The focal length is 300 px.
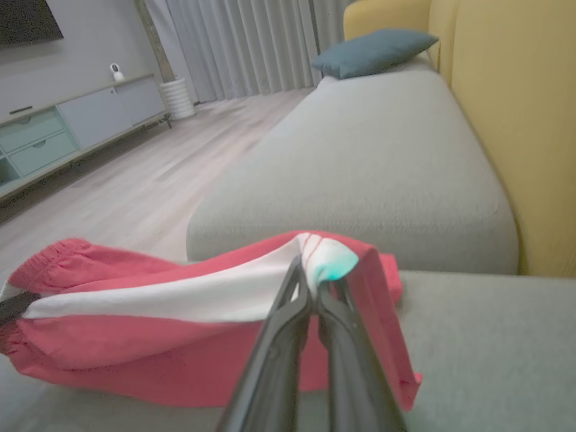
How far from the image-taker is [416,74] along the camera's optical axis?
114.9 cm

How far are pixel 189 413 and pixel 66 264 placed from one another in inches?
5.53

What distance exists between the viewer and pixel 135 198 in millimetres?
1642

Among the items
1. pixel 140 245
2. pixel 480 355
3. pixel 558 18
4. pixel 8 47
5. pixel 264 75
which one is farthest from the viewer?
pixel 264 75

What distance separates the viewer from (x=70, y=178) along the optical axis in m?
2.27

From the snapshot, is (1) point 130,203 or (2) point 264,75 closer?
(1) point 130,203

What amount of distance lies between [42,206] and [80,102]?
0.80 m

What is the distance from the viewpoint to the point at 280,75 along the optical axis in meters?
3.54

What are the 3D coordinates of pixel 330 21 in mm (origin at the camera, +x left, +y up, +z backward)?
(-437, 1986, -3128)

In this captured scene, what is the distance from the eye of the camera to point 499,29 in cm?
57.6

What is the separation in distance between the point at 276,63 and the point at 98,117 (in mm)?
1984

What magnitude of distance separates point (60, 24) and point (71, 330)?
3.15 meters

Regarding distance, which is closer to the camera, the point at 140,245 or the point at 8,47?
the point at 140,245

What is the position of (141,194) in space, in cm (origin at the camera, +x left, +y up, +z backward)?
(79.4, 11.3, -168.5)

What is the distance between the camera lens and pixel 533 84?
403 millimetres

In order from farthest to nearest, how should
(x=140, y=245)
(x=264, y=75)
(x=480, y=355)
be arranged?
1. (x=264, y=75)
2. (x=140, y=245)
3. (x=480, y=355)

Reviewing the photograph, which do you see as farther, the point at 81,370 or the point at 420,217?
the point at 420,217

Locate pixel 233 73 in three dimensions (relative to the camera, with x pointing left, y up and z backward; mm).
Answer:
(648, 1694, -3712)

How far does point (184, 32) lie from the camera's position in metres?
3.63

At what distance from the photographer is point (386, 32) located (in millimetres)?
1484

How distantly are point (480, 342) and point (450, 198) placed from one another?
0.879 feet

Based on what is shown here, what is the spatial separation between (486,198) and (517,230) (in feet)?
0.21

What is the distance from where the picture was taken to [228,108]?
3.31m
